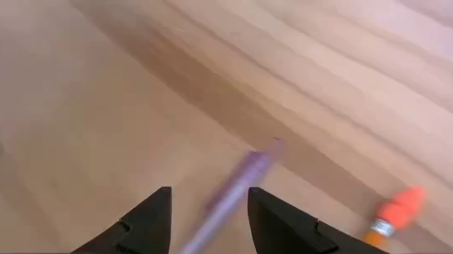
### Which direction, right or left, gets the thin purple pen at <245, 178> over to the orange pencil at <397, 214>?
right

### Gripper should back off from the orange pencil at <397, 214>. Down or up in the image?
up

